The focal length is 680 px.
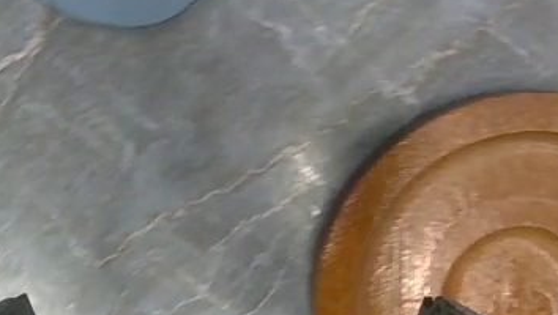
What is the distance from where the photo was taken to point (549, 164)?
7.04 inches

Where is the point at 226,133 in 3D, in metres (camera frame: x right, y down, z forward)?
(-0.014, -0.006, 0.182)

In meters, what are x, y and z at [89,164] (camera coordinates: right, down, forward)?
(-0.051, 0.002, 0.180)

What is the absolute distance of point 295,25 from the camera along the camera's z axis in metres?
0.181

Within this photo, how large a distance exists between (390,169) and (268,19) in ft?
0.162

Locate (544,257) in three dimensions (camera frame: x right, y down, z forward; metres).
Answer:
(0.070, 0.027, 0.183)

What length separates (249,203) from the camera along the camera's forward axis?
0.604 feet

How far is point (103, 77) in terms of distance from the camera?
0.178m

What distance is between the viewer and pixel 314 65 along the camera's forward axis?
7.19 inches

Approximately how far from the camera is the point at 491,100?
0.572 feet

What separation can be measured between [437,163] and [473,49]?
0.033m

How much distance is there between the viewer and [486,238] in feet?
0.595

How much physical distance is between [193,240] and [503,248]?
83 mm

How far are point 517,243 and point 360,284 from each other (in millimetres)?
43

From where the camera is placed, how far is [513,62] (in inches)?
7.35

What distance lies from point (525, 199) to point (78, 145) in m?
0.118

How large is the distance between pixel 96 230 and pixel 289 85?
64 mm

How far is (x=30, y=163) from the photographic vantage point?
0.178 m
